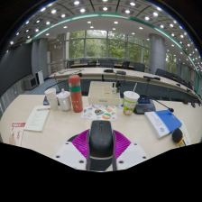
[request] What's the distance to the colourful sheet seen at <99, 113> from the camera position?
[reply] Approx. 48.2 cm.
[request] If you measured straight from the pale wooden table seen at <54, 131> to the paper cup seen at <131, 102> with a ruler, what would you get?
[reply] Approx. 43.3 cm.
